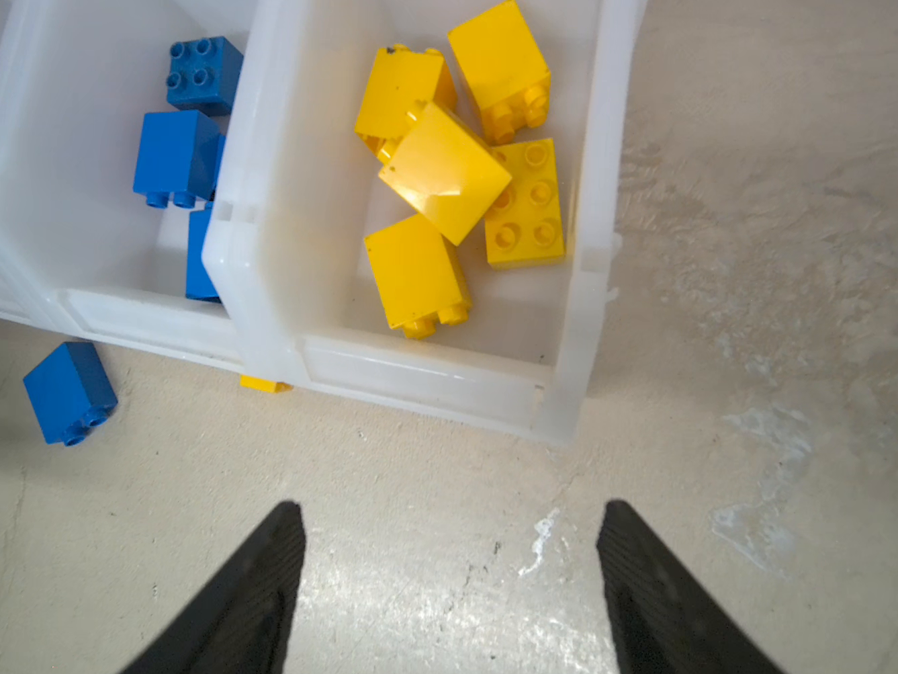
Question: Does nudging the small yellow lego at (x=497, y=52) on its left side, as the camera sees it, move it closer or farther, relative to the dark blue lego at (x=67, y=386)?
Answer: farther

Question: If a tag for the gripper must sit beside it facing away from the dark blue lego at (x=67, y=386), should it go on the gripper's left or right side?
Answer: right

